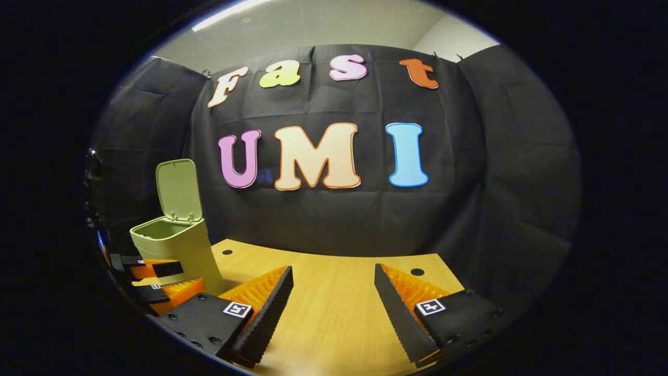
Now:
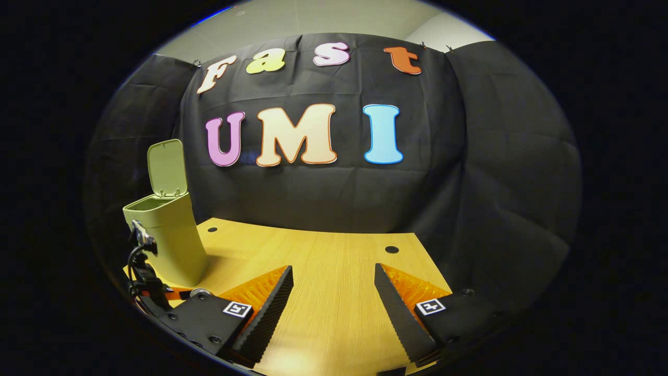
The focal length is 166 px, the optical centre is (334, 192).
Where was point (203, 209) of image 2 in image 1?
[218, 233]
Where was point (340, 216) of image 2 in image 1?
[364, 241]
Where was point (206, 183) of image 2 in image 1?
[220, 204]
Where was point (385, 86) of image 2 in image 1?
[406, 103]
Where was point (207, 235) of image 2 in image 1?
[222, 258]
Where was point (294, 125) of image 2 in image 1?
[315, 146]
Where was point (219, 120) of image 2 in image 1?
[233, 138]
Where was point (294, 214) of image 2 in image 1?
[315, 239]
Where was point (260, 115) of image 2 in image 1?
[277, 134]
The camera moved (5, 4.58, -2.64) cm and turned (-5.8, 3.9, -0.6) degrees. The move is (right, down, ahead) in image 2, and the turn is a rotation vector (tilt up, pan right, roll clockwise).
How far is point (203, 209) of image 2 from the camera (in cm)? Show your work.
In image 1: (218, 233)
Lens distortion: too large to triangulate
Estimated depth ≈ 75.8 cm
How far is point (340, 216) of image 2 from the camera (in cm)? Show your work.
In image 1: (364, 241)
Lens distortion: too large to triangulate
Estimated depth ≈ 71.0 cm
